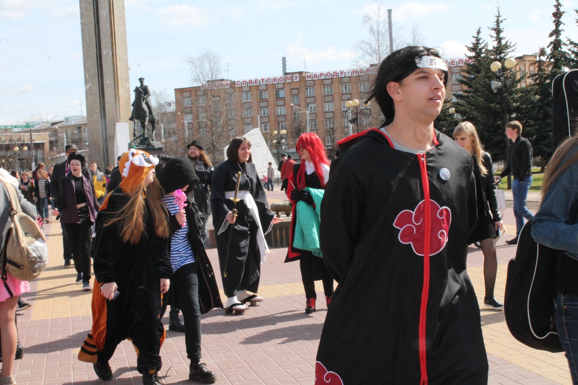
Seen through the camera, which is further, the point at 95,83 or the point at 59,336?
the point at 95,83

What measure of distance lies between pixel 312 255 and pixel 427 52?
4238 mm

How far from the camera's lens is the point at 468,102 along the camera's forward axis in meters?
40.4

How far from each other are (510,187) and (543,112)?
13.3 meters

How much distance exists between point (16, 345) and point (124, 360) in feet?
3.10

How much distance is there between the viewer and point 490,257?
641 cm

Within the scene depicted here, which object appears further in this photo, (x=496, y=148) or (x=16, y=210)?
(x=496, y=148)

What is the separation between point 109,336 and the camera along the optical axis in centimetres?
454

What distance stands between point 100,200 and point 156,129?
12.8 m

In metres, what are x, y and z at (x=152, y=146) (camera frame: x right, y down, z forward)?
(-5.74, -1.95, 27.12)

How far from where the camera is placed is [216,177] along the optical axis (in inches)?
281

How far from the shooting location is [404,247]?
8.04 ft

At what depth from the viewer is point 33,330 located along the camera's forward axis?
6789mm

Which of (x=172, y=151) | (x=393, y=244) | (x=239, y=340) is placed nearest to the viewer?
(x=393, y=244)

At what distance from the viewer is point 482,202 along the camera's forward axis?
290cm

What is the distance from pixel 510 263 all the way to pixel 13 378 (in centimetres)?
389

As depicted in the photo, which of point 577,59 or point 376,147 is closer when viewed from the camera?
point 376,147

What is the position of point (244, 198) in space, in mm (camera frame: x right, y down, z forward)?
(-501, 69, 7238)

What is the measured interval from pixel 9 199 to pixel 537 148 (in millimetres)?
35805

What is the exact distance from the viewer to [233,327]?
21.3ft

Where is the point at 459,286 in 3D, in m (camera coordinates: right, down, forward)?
(0.68, 0.37, 2.56)

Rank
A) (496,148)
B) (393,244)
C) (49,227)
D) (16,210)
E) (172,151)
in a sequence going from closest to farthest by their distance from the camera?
(393,244) → (16,210) → (49,227) → (496,148) → (172,151)

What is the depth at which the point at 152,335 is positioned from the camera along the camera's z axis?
4430 mm
